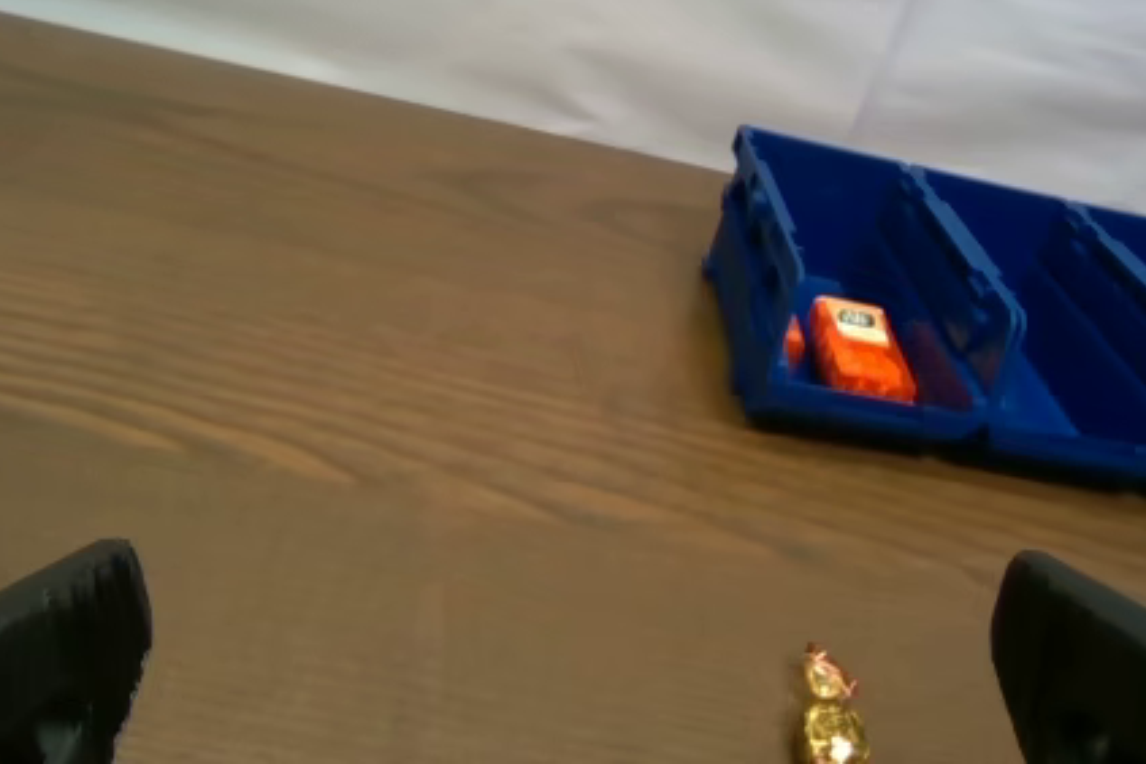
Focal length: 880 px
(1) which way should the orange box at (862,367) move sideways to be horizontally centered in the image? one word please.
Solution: left
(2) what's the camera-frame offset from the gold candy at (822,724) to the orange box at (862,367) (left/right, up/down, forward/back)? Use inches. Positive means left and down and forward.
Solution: [-2.3, -3.8, +5.1]
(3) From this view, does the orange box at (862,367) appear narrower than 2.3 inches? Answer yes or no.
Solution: Yes
